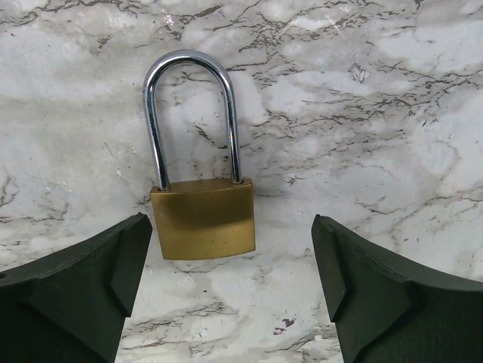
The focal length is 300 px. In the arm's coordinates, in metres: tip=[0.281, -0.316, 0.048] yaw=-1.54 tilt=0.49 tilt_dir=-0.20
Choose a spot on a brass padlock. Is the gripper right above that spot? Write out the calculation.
Brass padlock: at (204, 217)
Spot straight below the gripper: (227, 205)
Gap right in the image ≈ -0.013 m
Gap up in the image ≈ -0.006 m
Image right, in the arm's axes = (cos(yaw), sin(yaw)) = (cos(-1.54), sin(-1.54)) = (0.031, -1.000)
Image up, in the arm's axes = (-sin(yaw), cos(yaw)) = (1.000, 0.031)
Move = gap right * image right + gap up * image up = -0.013 * (0.031, -1.000) + (-0.006) * (1.000, 0.031) = (-0.006, 0.013) m
Goal = tip + move = (0.281, -0.316) + (-0.006, 0.013) = (0.275, -0.303) m
Length of the move = sqrt((-0.006)^2 + 0.013^2) = 0.014 m
Lined up (within 0.02 m)? 0.014 < 0.02, so yes
